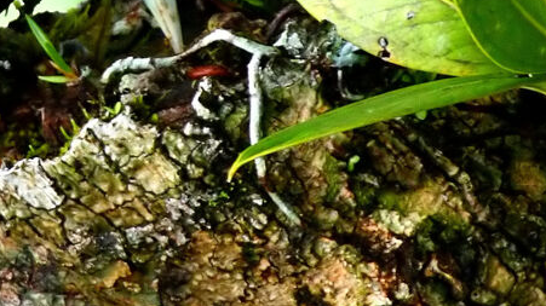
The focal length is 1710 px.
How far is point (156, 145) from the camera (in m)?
0.521
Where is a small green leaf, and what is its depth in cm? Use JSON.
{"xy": [381, 110], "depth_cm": 47.4}
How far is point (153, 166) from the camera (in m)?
0.523
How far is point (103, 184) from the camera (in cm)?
52.9
